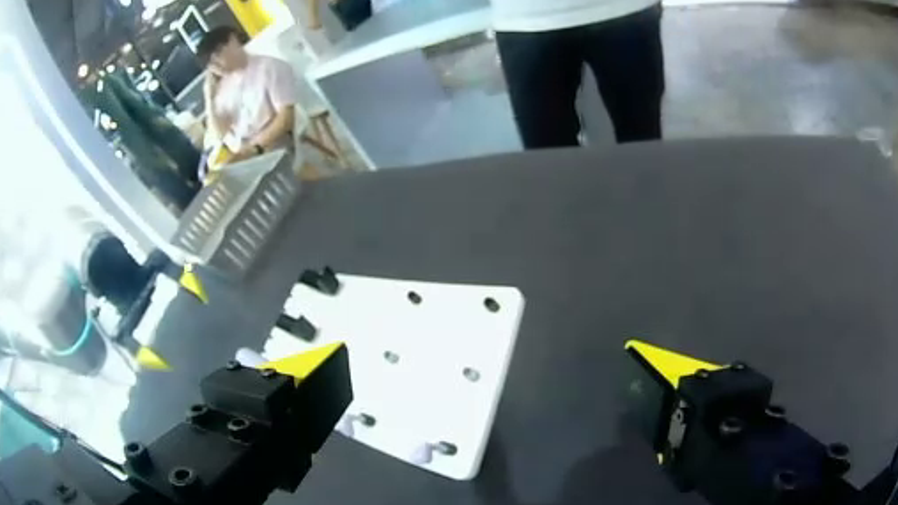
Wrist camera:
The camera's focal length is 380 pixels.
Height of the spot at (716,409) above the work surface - 16.8 centimetres
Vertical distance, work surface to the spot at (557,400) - 0.0 centimetres
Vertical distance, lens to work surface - 25.5 centimetres
